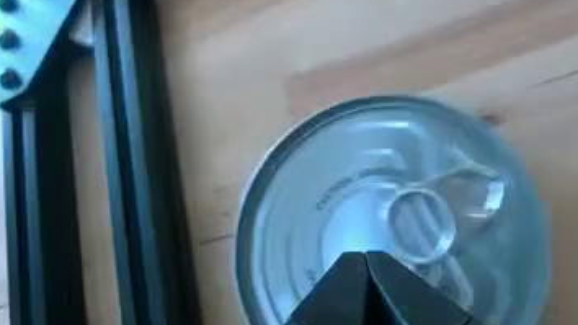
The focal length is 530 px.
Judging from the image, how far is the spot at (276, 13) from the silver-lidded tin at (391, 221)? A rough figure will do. 11 cm.
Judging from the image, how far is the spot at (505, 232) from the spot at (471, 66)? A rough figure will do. 7 cm.
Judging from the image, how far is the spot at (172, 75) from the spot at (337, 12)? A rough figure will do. 8 cm.
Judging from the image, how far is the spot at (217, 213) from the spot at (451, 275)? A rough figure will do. 10 cm.
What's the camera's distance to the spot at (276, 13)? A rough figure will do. 22 cm.
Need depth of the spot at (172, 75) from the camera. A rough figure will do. 23 cm.
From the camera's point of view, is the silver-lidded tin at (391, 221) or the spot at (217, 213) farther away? The spot at (217, 213).
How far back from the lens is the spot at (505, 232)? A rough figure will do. 13 cm.
